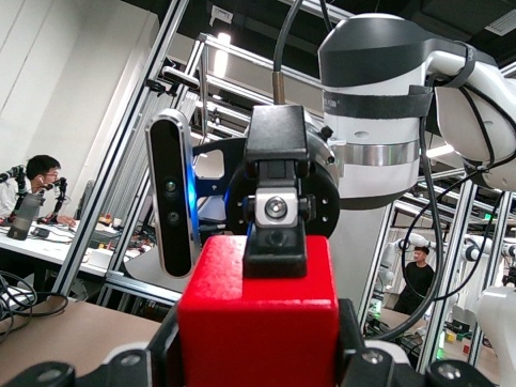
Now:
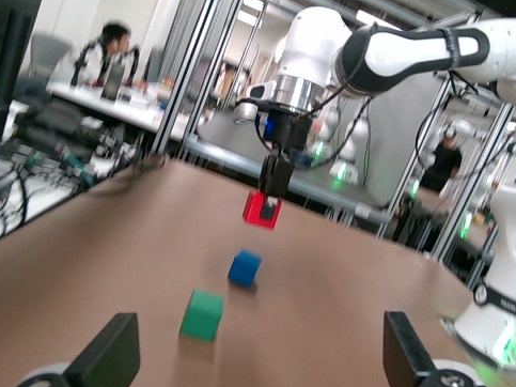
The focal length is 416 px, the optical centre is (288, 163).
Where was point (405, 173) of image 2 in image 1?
[366, 292]
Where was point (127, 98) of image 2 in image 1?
[44, 235]
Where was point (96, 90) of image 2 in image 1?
[6, 226]
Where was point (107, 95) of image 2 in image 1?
[16, 230]
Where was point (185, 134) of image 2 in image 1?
[107, 272]
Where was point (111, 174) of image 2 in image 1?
out of view
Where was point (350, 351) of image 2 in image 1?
out of view
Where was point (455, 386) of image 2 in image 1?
on the gripper
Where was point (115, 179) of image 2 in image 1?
out of view
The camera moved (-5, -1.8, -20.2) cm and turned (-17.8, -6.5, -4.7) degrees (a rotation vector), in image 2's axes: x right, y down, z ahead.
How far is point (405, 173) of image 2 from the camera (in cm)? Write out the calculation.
In image 1: (366, 292)
Lens distortion: small
Without the rotation = (366, 292) rotated by (17.8, 6.5, 4.7) degrees = (406, 168)
Shift in y = 168 - 173 = -5 px, too small to triangulate
Depth by eye ≈ 238.1 cm
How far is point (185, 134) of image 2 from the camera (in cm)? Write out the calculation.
In image 1: (107, 272)
Lens distortion: small
Without the rotation = (107, 272) rotated by (17.8, 6.5, 4.7) degrees = (162, 126)
Shift in x = 162 - 185 = -23 px
Pixels from centre = 162 - 288 = -126 px
Depth = (focal length · move right - pixels from centre · move ahead) / shift = (416 · (-5) - (-126) · (-20.2)) / (-23) = (-2080 - 2545.2) / (-23) = -4625.2 / (-23) = 201.1 cm
